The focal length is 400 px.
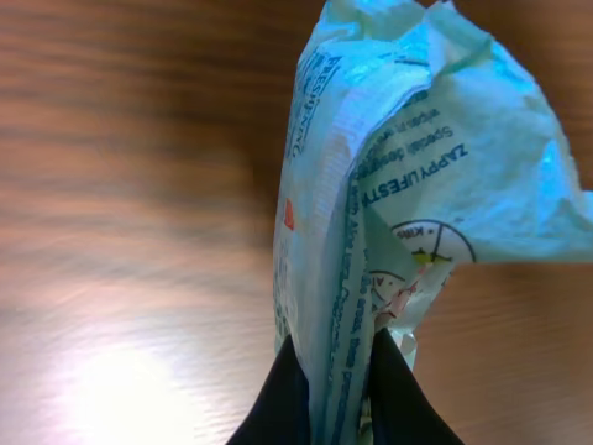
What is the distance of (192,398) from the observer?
6.62 inches

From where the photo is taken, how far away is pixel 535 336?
0.690ft

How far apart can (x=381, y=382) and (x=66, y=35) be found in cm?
14.4

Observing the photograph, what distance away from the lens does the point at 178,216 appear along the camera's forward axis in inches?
6.10

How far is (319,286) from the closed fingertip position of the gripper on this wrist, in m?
0.04

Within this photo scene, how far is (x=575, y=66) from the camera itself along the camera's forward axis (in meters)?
0.19

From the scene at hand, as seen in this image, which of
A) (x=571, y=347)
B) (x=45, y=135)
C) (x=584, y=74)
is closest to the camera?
(x=45, y=135)

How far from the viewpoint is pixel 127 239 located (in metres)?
0.15

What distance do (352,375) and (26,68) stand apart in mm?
140

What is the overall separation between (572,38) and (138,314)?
0.767ft

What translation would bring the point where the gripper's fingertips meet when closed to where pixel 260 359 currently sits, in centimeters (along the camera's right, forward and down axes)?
(-2.3, 7.8, 2.4)

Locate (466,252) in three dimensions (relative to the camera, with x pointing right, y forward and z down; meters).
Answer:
(0.034, 0.077, 0.006)

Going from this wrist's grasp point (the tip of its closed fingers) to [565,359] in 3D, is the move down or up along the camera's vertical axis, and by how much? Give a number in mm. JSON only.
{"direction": "down", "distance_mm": 45}

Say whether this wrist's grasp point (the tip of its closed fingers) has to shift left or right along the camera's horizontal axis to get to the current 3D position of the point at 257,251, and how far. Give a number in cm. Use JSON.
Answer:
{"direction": "left", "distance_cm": 2.3}

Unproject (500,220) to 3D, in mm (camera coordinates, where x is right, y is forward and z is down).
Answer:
(41, 78, 0)

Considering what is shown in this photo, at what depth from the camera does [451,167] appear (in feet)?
0.25

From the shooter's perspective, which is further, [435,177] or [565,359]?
[565,359]

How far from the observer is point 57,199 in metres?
0.14

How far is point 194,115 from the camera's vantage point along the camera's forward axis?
0.493 feet

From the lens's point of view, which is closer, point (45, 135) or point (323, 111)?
point (323, 111)

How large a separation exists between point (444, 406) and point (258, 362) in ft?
0.34

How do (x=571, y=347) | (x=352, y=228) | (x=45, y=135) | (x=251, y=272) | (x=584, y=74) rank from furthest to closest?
(x=571, y=347) > (x=584, y=74) > (x=251, y=272) > (x=45, y=135) > (x=352, y=228)

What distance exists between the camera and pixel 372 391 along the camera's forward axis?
0.216ft

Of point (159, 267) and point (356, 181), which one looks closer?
point (356, 181)

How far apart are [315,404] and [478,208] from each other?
0.157 ft

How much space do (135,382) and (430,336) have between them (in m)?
0.13

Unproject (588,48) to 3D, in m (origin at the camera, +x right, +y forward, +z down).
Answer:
(0.147, 0.188, -0.087)
